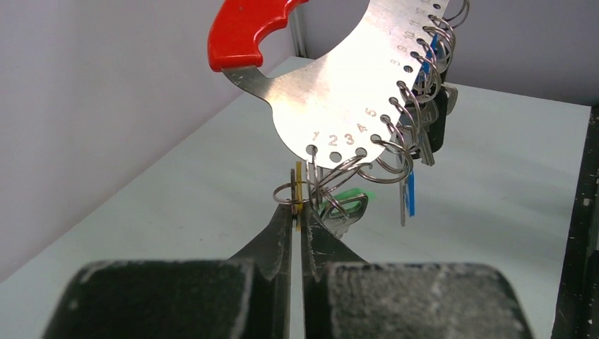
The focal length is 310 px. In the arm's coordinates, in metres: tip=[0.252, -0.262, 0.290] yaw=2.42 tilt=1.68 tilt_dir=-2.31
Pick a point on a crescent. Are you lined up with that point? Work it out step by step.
Crescent: pixel (346, 92)
Spot straight below the gripper: (298, 208)
Error right in the image ≈ 0.030 m
Error up in the image ≈ 0.024 m
Image right, in the arm's axes = (cos(yaw), sin(yaw)) = (cos(2.42), sin(2.42)) = (-0.751, 0.661)
Image up, in the arm's axes = (-sin(yaw), cos(yaw)) = (-0.661, -0.751)
Move = error right · image right + error up · image up = 0.030 · (-0.751, 0.661) + 0.024 · (-0.661, -0.751) = (-0.038, 0.002) m
New position = tip + move = (0.252, -0.262) + (-0.038, 0.002) = (0.214, -0.260) m
Length of the move = √((-0.038)² + 0.002²) = 0.038 m
Lined up (within 0.02 m)? 0.038 ≥ 0.02, so no
